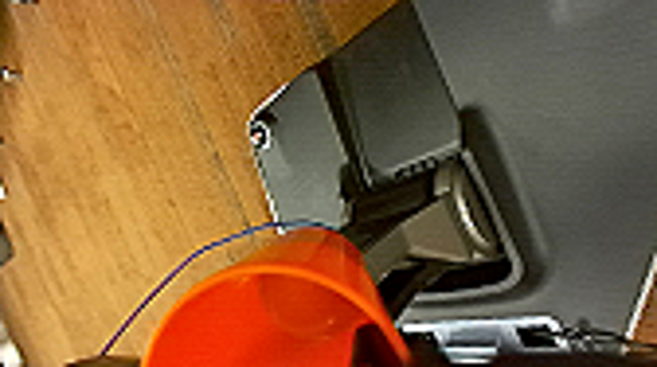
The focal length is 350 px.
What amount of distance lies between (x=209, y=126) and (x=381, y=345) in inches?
48.22

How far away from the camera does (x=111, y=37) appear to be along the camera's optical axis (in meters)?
1.44

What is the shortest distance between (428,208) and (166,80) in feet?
4.03

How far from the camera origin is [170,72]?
1.27 m

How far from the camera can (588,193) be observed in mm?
387

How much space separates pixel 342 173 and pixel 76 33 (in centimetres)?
168.0

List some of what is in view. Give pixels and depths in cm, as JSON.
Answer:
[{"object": "orange bowl", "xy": [279, 306], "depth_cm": 18.2}]

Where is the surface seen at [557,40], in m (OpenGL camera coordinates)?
(0.251, 0.157, -0.387)

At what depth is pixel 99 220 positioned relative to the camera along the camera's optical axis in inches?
82.87

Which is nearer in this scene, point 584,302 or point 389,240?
point 389,240

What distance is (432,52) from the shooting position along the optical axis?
0.49 meters

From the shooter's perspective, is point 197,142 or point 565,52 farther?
point 197,142

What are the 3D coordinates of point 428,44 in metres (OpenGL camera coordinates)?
(0.142, 0.197, -0.500)

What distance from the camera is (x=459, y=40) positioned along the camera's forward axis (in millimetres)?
443

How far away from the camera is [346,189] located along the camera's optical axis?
589 mm

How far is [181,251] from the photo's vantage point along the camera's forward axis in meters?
1.62

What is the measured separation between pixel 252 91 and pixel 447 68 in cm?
72.9

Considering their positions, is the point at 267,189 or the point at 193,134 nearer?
the point at 267,189
